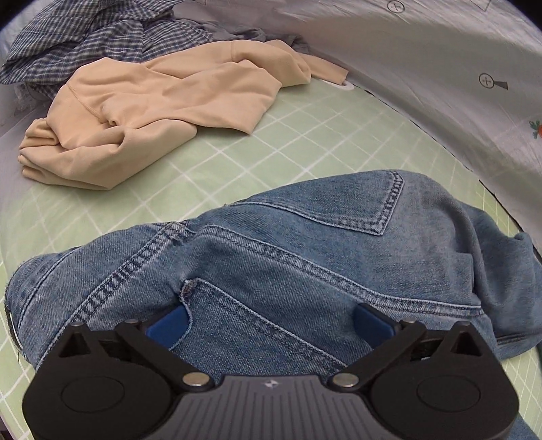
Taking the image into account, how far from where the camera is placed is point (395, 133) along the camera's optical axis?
0.324 m

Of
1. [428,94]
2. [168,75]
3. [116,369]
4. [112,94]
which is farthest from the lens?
[428,94]

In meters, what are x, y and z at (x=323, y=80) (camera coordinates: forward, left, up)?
(0.361, -0.089, 0.285)

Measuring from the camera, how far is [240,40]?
0.883ft

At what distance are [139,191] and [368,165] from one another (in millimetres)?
248

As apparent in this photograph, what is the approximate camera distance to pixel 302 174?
242mm

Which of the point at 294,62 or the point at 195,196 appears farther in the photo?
the point at 294,62

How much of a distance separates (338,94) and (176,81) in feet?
0.812

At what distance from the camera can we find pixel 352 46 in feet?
1.074

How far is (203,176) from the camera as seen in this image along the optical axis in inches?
8.67

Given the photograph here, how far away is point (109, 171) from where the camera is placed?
17.2 cm

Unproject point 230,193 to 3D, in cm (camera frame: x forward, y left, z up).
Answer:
(21.6, 3.7, 4.5)

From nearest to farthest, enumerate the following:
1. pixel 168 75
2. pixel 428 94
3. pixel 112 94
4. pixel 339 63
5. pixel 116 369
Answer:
pixel 116 369 → pixel 112 94 → pixel 168 75 → pixel 428 94 → pixel 339 63

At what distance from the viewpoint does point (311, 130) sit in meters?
0.281

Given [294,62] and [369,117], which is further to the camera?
[369,117]

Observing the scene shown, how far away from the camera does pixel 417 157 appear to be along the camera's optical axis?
1.004 ft

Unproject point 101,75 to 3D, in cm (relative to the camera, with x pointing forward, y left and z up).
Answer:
(19.8, 20.6, 20.4)

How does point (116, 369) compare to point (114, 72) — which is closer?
point (116, 369)

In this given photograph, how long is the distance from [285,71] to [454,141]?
0.306m

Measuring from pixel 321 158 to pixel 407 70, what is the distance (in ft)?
0.874

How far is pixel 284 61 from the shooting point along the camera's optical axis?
0.275 metres

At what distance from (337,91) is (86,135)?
368 mm

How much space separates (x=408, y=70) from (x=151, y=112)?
39.7 centimetres
